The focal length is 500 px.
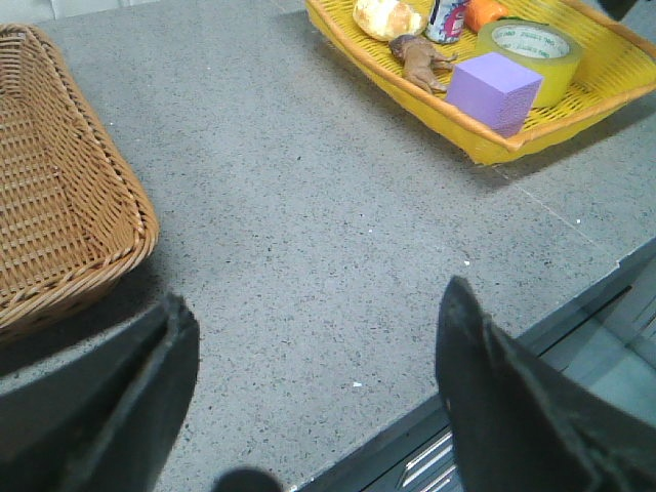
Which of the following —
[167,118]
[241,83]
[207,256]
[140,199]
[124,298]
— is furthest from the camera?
[241,83]

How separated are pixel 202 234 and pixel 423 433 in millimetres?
222

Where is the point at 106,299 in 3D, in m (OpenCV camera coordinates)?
(-0.155, 0.053, 0.351)

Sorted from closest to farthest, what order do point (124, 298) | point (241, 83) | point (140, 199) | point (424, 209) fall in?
point (140, 199) → point (124, 298) → point (424, 209) → point (241, 83)

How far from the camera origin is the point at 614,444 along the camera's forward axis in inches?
2.59

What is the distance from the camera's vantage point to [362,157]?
480 millimetres

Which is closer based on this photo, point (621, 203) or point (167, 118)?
point (621, 203)

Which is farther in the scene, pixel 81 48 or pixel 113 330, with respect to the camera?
pixel 81 48

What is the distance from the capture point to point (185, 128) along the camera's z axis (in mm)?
499

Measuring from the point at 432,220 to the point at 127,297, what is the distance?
246mm

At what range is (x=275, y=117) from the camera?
1.708 ft

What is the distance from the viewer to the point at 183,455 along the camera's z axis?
0.934ft

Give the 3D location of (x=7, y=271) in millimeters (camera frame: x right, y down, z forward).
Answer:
(-220, 33, 347)

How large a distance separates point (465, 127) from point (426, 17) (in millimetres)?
281

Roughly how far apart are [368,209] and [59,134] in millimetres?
262

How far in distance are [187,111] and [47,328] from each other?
0.264 metres

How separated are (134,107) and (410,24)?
1.067 feet

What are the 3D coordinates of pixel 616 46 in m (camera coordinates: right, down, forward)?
(0.320, -0.197, 0.564)

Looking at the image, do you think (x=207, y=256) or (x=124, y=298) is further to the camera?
(x=207, y=256)

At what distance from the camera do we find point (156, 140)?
18.97 inches

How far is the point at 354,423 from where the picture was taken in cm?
30.3

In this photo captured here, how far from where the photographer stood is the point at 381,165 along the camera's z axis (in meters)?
0.473

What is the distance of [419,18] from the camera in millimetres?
601
